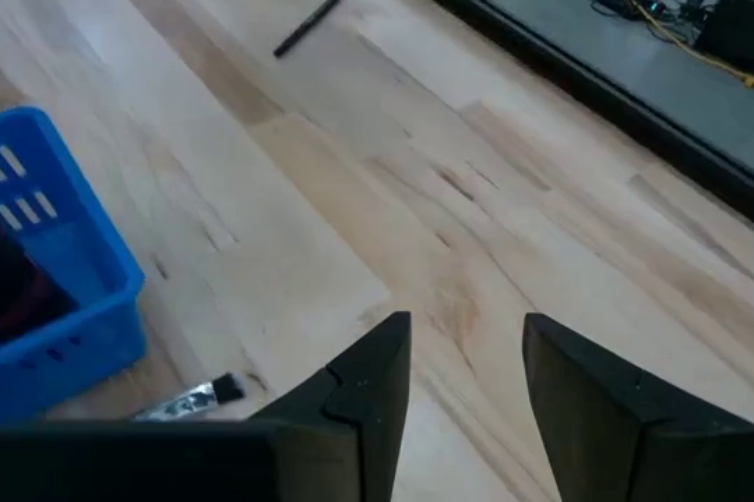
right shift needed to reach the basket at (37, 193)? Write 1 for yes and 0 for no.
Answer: 0
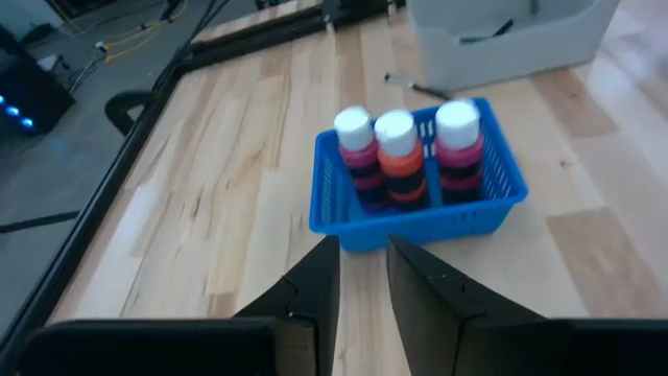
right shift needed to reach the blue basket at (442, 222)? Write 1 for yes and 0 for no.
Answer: 1
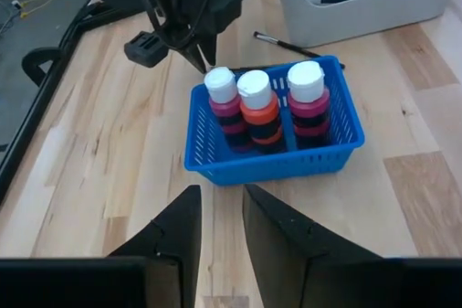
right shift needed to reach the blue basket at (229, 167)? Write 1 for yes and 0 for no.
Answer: 1
